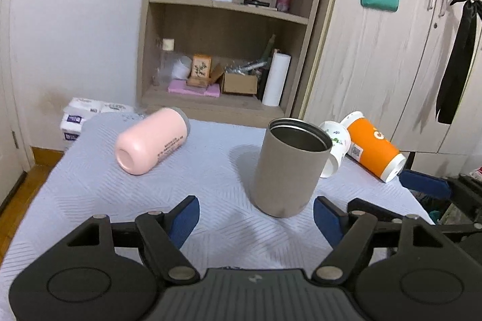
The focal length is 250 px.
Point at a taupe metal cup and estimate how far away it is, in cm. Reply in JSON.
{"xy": [290, 166], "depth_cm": 25.5}
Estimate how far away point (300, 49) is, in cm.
71.3
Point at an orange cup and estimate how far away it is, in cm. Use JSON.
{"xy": [374, 146], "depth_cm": 41.9}
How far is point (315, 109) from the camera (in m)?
0.746
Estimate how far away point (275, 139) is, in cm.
25.2
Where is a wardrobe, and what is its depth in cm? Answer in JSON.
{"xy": [402, 45], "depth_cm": 66.0}
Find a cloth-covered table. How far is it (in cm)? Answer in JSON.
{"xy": [92, 203], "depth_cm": 24.2}
